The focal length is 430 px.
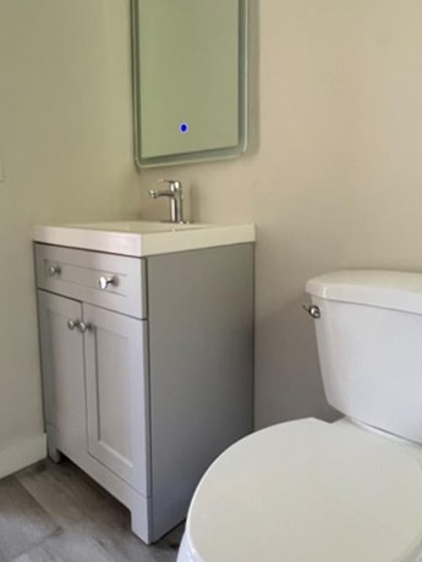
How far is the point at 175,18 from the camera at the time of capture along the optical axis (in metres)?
1.40

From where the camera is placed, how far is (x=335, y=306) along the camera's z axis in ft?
3.13

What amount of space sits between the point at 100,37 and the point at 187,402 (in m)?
1.30

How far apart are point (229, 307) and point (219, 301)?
53 millimetres

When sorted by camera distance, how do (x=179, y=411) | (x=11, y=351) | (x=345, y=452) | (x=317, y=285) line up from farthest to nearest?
(x=11, y=351)
(x=179, y=411)
(x=317, y=285)
(x=345, y=452)

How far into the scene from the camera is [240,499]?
704 mm

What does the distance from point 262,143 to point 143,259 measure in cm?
54

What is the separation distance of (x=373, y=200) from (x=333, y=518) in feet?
2.40

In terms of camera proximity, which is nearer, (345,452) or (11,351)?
(345,452)

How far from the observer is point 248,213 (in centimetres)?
134

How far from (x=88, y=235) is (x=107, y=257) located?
10 centimetres

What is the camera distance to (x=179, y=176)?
153cm

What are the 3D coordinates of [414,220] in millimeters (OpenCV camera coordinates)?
(487, -152, 1019)

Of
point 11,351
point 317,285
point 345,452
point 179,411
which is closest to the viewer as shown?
point 345,452

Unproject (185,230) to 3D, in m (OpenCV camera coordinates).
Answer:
(-0.07, -0.14, 1.15)

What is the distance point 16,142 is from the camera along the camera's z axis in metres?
1.34

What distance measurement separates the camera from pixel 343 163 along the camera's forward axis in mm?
1113

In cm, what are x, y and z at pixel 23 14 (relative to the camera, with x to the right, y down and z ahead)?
(-60, -86, 129)

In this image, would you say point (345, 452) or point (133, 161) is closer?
point (345, 452)

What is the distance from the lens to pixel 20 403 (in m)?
1.48

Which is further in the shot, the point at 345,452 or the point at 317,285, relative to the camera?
the point at 317,285

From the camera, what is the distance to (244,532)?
0.65m

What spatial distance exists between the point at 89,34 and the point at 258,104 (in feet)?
2.30
